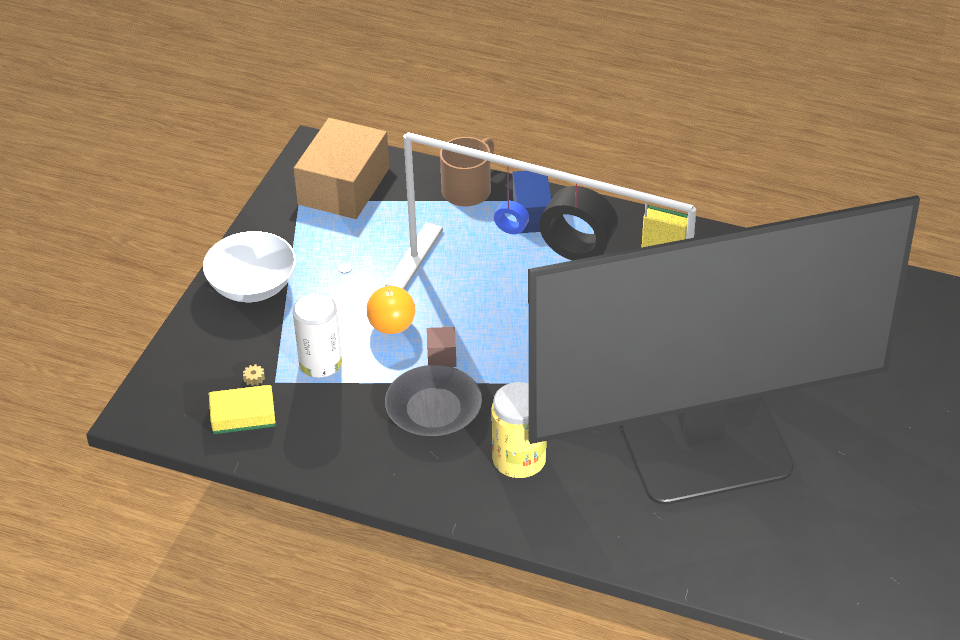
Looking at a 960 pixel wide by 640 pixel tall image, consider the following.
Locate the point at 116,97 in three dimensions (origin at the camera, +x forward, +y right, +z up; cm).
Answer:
(446.9, -84.3, 51.6)

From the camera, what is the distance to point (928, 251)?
404.7 centimetres

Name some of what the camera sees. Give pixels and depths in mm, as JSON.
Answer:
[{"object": "mug", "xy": [466, 173], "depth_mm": 3156}, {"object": "can", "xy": [317, 335], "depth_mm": 2865}]

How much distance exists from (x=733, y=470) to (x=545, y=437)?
288mm

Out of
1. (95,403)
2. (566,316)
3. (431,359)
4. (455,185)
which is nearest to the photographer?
(566,316)

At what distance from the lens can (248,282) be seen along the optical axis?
3.082m

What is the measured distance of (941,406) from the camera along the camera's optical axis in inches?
112.97

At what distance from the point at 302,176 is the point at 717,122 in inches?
57.91

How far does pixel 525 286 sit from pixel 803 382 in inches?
20.40

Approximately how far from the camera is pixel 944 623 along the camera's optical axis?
259.1 cm

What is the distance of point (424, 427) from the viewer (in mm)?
2851

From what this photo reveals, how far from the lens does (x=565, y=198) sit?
2915 millimetres

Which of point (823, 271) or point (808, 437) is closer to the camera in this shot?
point (823, 271)

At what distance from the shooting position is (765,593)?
2.632 m

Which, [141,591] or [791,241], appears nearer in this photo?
[791,241]

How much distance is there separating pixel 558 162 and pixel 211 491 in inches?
45.60

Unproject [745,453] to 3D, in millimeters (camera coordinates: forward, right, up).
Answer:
(2798, 386, -194)

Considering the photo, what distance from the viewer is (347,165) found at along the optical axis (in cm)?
316.0
